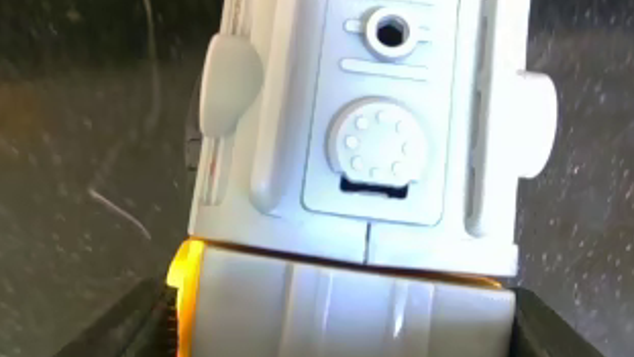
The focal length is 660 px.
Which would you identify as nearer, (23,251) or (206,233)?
(206,233)

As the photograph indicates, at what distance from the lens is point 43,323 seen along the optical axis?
198 millimetres

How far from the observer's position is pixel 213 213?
87 mm

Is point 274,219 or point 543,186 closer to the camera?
point 274,219

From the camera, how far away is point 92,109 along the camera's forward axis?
0.21m

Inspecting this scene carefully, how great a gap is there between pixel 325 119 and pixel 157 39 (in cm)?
14.3

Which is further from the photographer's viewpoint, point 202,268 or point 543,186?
point 543,186

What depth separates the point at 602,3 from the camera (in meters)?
0.22

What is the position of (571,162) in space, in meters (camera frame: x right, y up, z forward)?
(0.080, 0.005, 0.208)

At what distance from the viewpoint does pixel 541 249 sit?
0.20 meters

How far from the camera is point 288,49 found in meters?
0.09

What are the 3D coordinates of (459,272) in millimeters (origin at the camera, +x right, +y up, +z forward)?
(18, -12, 85)

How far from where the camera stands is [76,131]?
207 mm

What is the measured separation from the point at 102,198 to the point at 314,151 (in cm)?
13.6

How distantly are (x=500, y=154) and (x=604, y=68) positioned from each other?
0.490ft

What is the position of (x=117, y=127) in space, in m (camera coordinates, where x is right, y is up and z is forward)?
(-0.063, 0.016, 0.207)

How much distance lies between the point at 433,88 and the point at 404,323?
0.03 metres

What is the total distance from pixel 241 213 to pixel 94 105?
14.0 centimetres

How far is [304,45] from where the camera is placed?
0.09 meters

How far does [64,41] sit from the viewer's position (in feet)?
0.69
